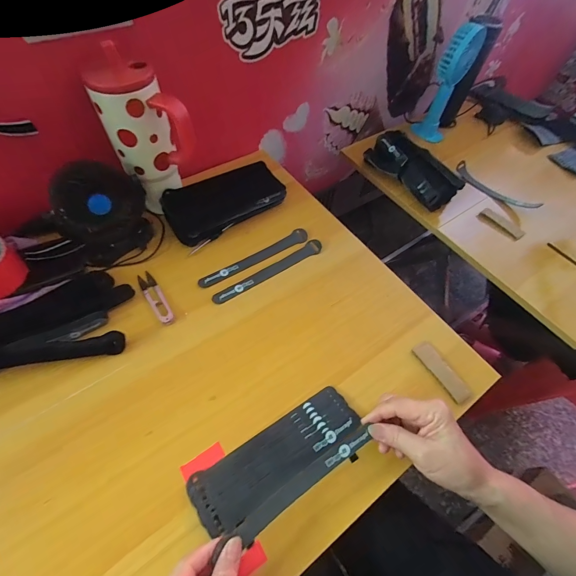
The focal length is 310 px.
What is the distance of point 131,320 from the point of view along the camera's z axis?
0.432 metres

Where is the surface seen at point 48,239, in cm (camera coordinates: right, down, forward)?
(-37.9, -7.7, 48.6)

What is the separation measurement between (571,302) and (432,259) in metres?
0.422

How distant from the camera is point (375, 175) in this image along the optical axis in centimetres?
69.0

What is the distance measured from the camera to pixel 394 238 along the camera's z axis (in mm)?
1316

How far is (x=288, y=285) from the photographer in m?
0.477

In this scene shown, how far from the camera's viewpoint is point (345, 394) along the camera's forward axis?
408 millimetres

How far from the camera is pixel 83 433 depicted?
35.0cm

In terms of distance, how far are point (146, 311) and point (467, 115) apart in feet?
3.213

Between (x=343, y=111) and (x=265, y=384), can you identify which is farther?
(x=343, y=111)

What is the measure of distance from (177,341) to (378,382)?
0.909 feet

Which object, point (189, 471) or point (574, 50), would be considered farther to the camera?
point (574, 50)

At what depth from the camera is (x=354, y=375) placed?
423 mm

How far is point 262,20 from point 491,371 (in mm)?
616

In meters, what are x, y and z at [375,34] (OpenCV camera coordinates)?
(0.169, -0.490, 0.595)

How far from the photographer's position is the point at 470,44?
585mm

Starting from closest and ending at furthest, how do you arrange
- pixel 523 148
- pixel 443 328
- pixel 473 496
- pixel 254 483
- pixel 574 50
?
1. pixel 473 496
2. pixel 254 483
3. pixel 443 328
4. pixel 523 148
5. pixel 574 50

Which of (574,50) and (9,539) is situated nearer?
(9,539)

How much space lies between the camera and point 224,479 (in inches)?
13.35

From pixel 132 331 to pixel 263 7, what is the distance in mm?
511

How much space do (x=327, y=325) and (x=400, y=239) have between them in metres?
0.983

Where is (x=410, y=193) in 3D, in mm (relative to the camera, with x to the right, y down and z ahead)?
(259, -199, 646)

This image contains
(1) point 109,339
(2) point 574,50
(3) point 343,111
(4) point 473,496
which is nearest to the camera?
(4) point 473,496
